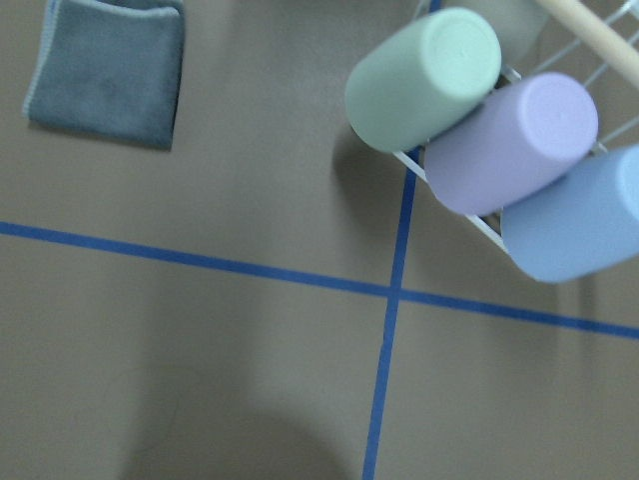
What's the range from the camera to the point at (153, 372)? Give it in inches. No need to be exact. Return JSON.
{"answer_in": 15}
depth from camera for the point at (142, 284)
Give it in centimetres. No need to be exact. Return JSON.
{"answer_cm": 40}
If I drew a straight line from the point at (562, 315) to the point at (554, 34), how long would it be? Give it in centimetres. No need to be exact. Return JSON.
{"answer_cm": 27}
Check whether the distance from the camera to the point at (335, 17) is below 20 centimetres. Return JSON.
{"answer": false}
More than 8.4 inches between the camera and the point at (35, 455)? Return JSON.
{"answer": true}
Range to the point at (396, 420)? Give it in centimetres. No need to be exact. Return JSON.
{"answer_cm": 40}
